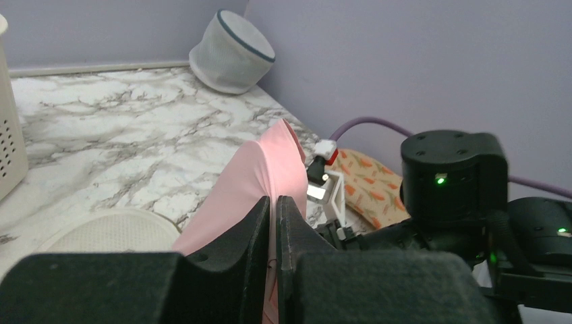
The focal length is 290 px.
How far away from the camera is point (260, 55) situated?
647 millimetres

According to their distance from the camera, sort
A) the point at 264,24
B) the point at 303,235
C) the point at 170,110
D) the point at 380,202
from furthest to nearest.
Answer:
the point at 264,24 → the point at 170,110 → the point at 380,202 → the point at 303,235

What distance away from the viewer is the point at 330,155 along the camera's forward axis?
0.856 feet

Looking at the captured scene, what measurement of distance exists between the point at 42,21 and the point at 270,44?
1.541ft

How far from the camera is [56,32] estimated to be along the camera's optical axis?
53.0 cm

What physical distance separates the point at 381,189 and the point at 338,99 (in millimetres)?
249

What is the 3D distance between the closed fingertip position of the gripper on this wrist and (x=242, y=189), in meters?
0.02

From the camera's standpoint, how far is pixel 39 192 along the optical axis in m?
0.37

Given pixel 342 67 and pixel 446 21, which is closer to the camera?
pixel 446 21

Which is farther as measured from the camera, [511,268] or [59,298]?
[511,268]

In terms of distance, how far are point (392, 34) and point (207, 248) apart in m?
0.61

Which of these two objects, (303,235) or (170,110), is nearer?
(303,235)

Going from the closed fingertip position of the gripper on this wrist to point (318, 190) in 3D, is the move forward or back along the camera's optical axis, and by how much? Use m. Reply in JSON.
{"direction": "forward", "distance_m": 0.112}

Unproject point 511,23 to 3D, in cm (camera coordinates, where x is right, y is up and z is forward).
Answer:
(34.9, 22.3, 45.3)

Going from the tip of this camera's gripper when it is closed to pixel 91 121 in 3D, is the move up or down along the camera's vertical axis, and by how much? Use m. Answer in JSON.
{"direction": "up", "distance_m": 0.094}

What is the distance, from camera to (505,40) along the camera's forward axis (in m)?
0.46

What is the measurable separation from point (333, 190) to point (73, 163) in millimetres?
383

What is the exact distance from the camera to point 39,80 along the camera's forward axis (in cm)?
51.7

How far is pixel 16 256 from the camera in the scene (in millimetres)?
310

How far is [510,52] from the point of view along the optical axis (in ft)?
1.52

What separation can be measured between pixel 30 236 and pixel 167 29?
20.67 inches

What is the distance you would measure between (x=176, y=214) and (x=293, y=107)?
0.46 metres

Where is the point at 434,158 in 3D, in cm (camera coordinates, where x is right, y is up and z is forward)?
(10.4, 0.5, 20.8)

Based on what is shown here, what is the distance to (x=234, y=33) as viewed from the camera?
61.9 cm

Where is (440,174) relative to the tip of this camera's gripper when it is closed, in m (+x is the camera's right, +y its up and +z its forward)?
(0.115, 0.012, 0.057)

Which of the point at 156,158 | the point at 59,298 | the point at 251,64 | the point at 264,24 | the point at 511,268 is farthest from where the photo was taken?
the point at 264,24

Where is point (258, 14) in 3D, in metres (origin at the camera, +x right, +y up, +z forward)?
(-0.080, 0.401, 0.771)
